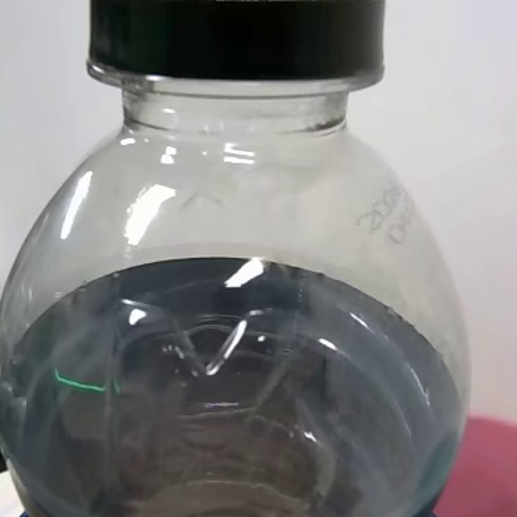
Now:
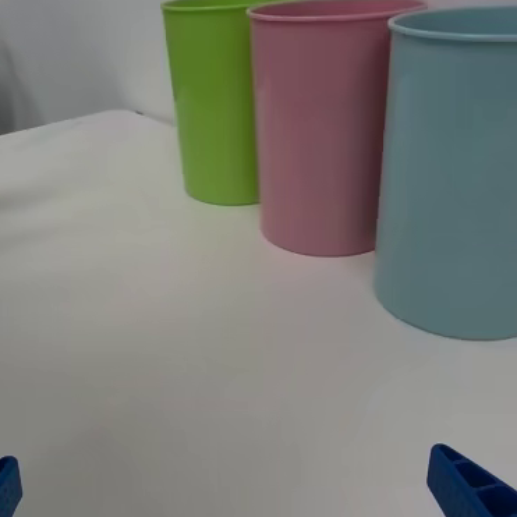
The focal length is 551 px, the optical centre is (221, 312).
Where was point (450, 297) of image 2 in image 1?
out of view
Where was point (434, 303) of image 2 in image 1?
out of view
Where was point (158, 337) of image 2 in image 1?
out of view
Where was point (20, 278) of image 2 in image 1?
out of view
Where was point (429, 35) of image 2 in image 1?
out of view
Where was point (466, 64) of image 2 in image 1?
out of view
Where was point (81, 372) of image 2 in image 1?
out of view
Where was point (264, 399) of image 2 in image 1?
out of view
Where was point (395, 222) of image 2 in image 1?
out of view
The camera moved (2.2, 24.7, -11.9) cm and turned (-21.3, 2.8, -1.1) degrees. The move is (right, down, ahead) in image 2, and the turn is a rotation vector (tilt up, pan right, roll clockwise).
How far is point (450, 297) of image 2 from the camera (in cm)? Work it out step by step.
Match in image 1: out of view, so can't triangulate
Depth by eye ≈ 41.7 cm
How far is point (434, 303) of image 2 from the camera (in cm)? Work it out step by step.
Match in image 1: out of view, so can't triangulate
Depth by eye ≈ 42.8 cm
